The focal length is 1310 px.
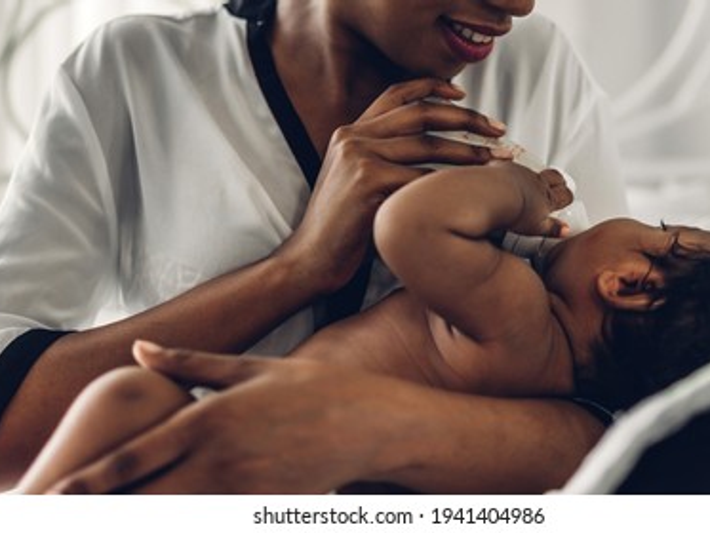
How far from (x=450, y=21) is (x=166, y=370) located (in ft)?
1.19

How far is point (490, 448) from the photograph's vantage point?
32.3 inches

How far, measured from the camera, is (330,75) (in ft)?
3.53

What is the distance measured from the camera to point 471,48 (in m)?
0.99

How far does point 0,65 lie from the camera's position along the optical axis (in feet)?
5.16

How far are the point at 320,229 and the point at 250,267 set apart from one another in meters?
0.07

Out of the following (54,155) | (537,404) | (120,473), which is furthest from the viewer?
(54,155)

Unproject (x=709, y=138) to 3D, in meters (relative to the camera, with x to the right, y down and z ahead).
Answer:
(0.46, -0.17, 1.69)

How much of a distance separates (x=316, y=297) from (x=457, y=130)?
16cm

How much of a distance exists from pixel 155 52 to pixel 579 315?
43 cm

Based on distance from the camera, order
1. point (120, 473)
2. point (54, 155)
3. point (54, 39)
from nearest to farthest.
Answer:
1. point (120, 473)
2. point (54, 155)
3. point (54, 39)

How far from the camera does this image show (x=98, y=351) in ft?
3.19

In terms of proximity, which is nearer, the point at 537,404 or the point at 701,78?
the point at 537,404

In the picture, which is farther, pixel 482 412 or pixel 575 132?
pixel 575 132

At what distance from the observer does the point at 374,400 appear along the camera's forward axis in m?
0.78

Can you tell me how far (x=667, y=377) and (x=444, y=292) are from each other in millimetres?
175

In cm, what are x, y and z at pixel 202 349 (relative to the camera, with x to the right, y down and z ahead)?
(-11, 6, 98)

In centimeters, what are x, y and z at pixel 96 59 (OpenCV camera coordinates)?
(-22, -17, 110)

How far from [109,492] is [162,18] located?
52 centimetres

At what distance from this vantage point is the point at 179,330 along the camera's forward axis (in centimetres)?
98

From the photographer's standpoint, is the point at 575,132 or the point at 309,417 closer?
the point at 309,417

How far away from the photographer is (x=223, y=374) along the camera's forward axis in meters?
0.79

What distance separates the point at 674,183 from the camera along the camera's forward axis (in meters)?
1.62
